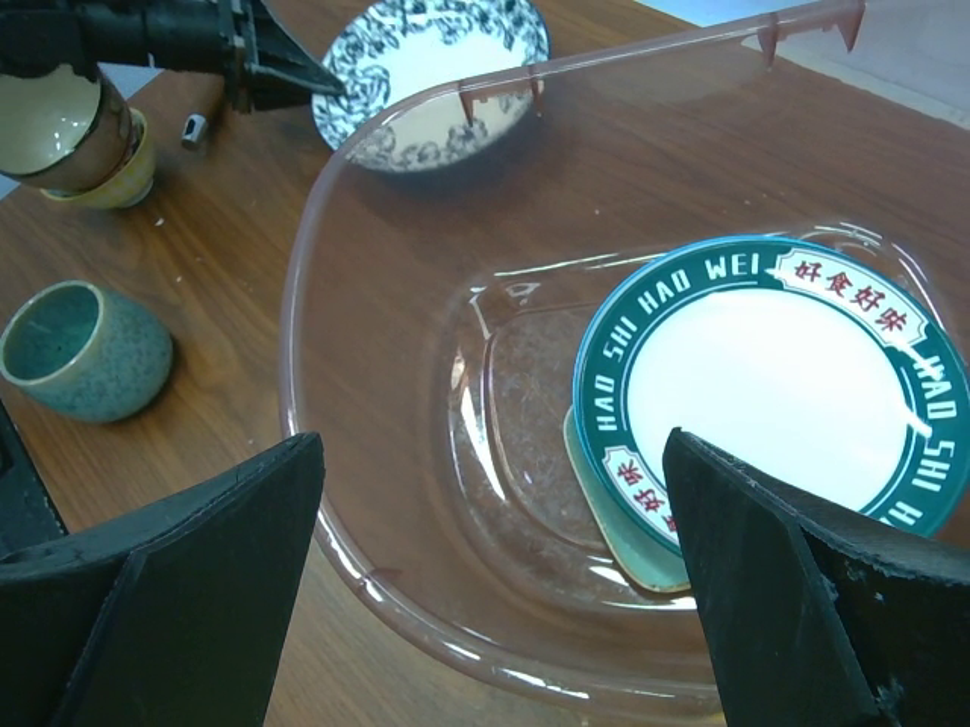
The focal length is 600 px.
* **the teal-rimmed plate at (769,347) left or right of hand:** right
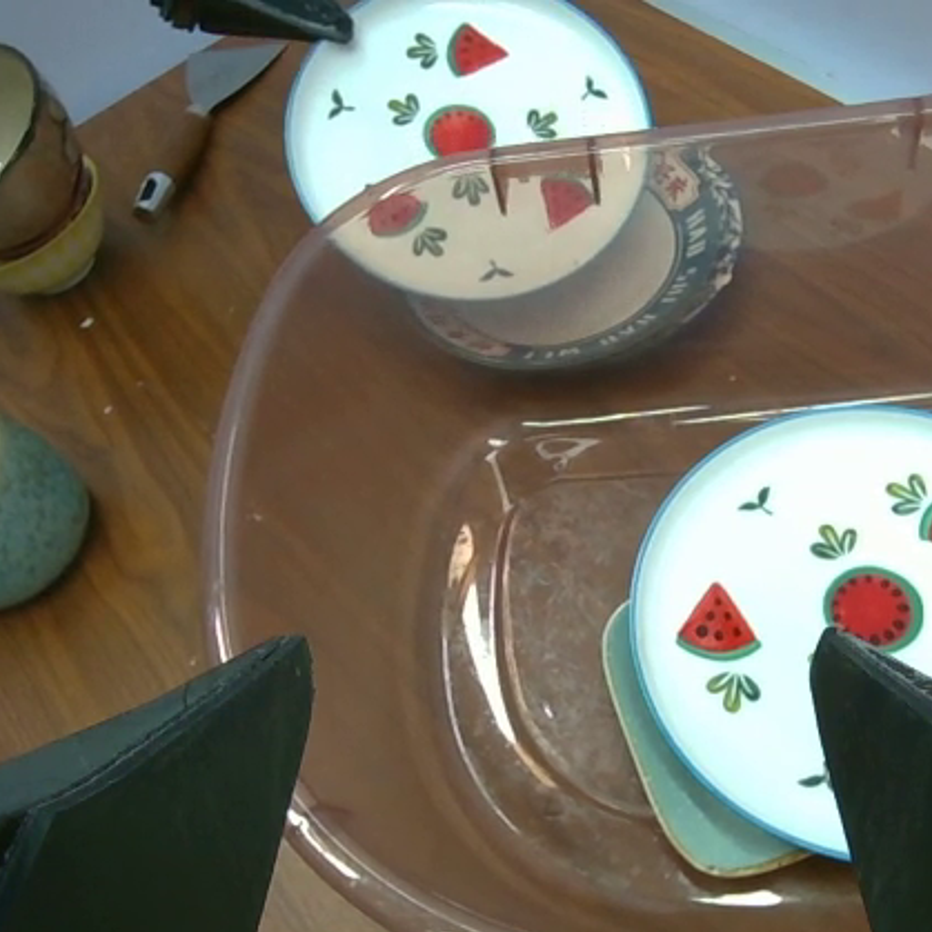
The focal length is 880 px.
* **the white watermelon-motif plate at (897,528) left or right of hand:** right
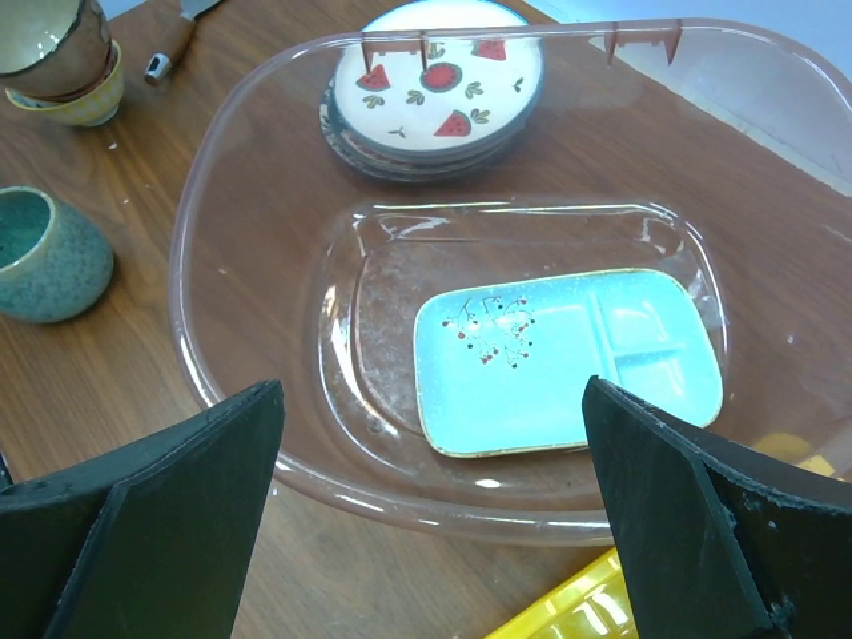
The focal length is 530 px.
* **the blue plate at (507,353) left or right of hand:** right
